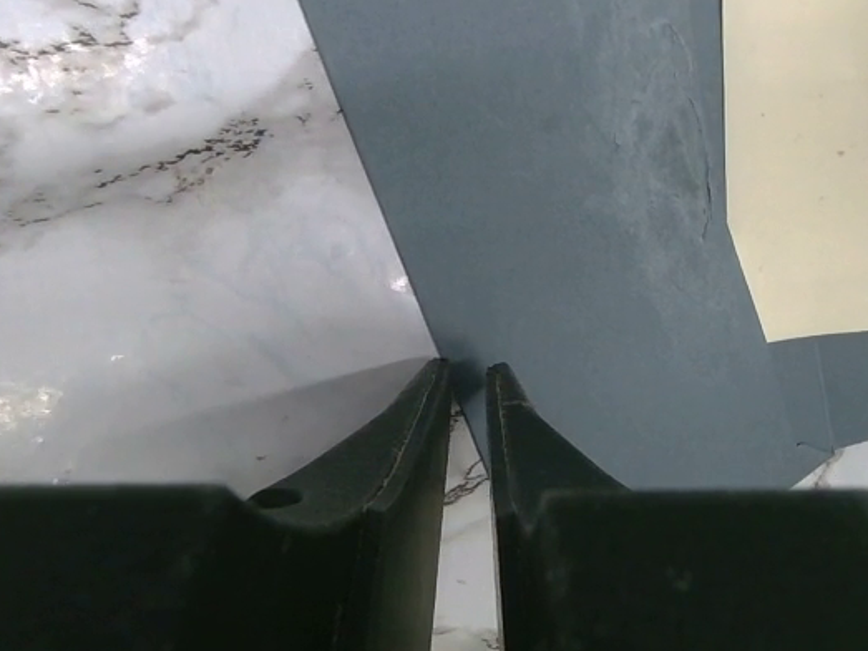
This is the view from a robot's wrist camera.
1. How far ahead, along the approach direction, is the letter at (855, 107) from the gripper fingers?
approximately 64 mm
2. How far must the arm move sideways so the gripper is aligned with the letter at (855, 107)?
right: 100 mm
